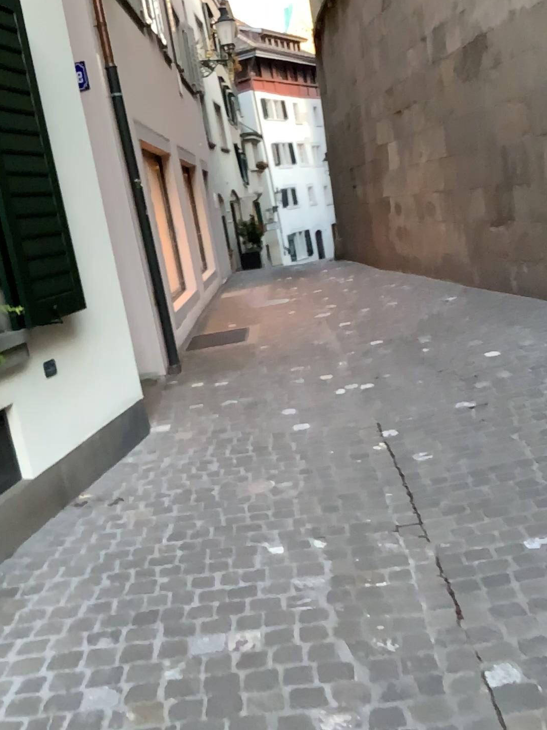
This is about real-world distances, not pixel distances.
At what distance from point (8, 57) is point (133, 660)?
2670mm

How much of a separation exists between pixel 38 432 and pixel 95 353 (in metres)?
0.78

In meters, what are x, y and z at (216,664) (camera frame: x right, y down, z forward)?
(-0.17, 0.89, 2.40)

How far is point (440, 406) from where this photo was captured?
181 inches

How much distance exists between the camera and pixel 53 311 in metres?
3.95

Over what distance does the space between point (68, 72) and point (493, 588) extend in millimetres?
3568

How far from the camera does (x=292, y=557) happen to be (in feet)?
10.0

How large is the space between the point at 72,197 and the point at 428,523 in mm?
2569

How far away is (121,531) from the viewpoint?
11.5ft

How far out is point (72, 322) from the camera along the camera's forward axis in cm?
417

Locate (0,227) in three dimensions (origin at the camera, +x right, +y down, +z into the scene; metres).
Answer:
(-1.19, -0.60, 3.53)

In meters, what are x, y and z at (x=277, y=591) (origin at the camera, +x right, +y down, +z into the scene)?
(0.01, 0.79, 2.80)

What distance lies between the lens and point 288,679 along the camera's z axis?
229 cm

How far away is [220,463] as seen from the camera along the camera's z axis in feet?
14.0

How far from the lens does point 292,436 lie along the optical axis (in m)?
4.55

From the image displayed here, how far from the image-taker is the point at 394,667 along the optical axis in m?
2.29
